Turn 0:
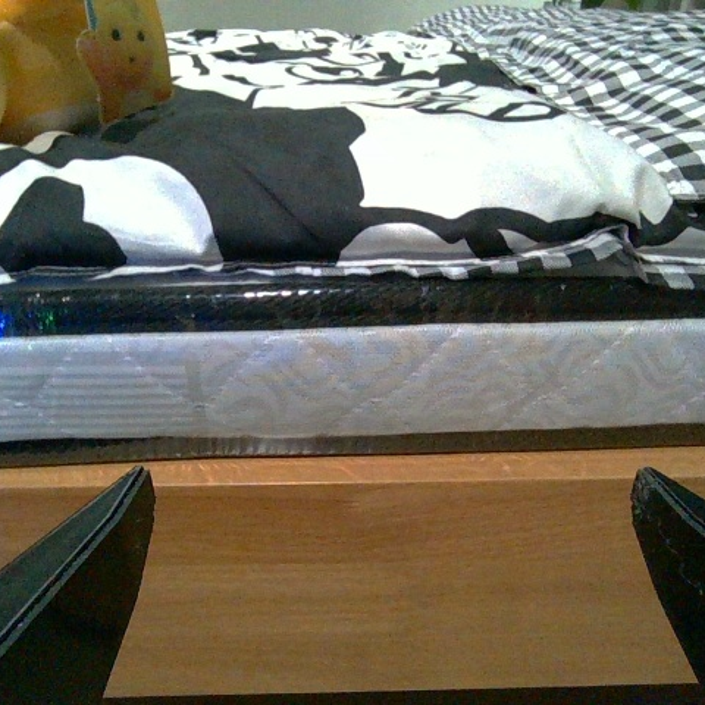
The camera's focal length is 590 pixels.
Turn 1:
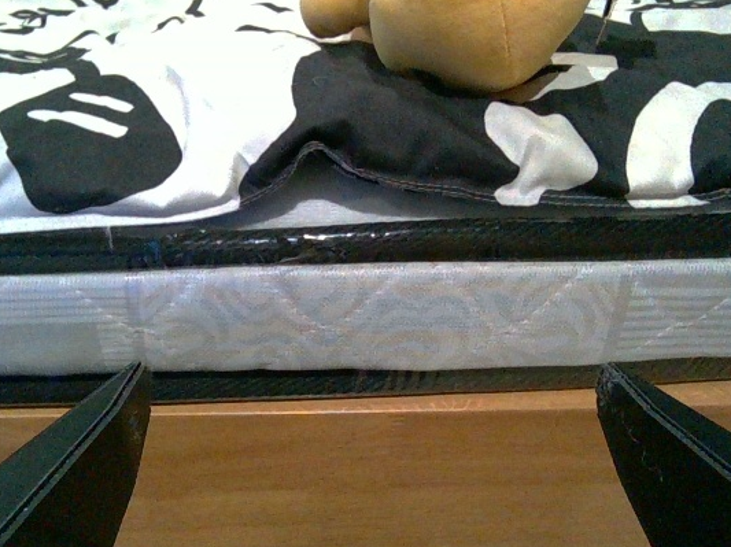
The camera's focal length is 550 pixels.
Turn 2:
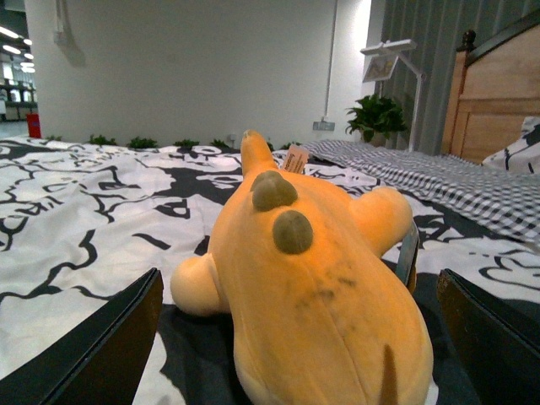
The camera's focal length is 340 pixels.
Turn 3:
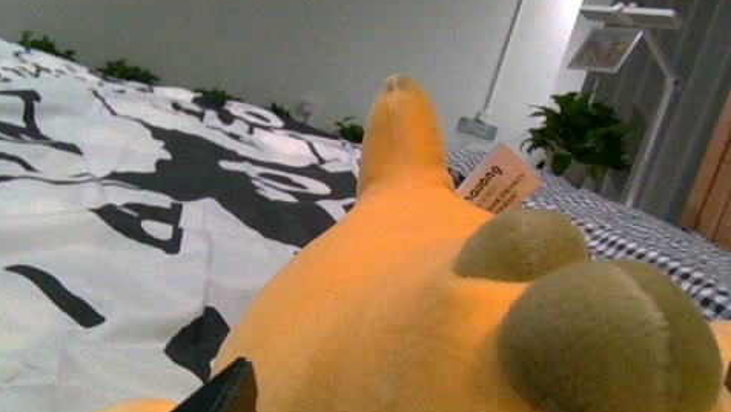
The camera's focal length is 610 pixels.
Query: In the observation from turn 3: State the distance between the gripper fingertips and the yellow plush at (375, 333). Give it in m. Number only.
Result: 0.020
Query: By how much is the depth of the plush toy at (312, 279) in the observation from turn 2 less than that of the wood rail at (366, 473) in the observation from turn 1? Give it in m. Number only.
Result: 0.128
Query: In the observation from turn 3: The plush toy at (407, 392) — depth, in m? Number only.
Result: 0.082
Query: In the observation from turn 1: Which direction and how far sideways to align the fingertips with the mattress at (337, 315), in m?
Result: left by 0.003
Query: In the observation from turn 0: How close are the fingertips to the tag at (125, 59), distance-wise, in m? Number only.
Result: 0.308
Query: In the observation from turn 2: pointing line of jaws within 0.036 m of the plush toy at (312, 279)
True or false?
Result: true
